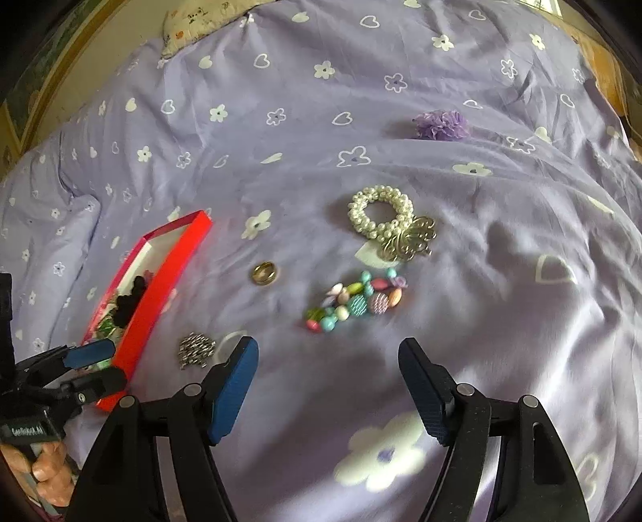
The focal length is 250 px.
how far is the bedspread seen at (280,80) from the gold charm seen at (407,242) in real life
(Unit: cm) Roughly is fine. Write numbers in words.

forty-six centimetres

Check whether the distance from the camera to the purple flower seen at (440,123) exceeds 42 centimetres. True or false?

false

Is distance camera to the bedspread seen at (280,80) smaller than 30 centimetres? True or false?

false

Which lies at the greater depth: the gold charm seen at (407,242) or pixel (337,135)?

pixel (337,135)

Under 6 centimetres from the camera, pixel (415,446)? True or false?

false

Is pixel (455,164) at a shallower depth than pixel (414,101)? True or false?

true

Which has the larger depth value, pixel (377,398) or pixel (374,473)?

pixel (377,398)

